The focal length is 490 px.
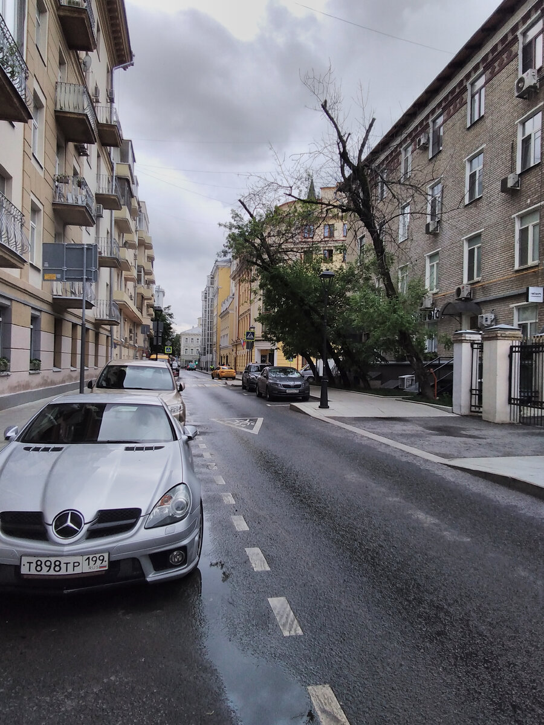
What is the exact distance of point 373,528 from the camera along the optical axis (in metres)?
4.94

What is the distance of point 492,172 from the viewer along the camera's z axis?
61.7ft

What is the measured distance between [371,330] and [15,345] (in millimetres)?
11588

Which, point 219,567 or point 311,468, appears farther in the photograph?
point 311,468

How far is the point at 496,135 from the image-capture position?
18.5 meters

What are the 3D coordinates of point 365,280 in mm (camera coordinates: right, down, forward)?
(4447, -3875, 23141)

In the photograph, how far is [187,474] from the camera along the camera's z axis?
3777 mm

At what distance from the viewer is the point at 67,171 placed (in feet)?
65.6

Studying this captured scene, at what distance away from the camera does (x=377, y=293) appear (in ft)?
61.2

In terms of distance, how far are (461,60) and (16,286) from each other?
64.0ft

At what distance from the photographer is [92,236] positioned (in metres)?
25.7

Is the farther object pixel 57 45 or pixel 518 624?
pixel 57 45

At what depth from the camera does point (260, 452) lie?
9062 millimetres

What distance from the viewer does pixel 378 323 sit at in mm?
17172

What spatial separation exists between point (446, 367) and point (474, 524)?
55.1ft

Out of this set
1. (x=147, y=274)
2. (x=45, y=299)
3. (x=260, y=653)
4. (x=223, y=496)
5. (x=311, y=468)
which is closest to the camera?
(x=260, y=653)

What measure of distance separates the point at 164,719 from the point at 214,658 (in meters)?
0.50

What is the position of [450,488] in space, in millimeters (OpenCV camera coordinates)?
(2415, 1710, 6637)

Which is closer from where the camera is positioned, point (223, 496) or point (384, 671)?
point (384, 671)

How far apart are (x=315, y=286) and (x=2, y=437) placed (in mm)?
17121

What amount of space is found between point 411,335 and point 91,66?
20129 millimetres

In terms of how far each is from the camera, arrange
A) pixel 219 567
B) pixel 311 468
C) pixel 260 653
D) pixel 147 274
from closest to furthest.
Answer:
pixel 260 653 → pixel 219 567 → pixel 311 468 → pixel 147 274

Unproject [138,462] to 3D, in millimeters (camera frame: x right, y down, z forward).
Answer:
(-1027, 771, 3770)
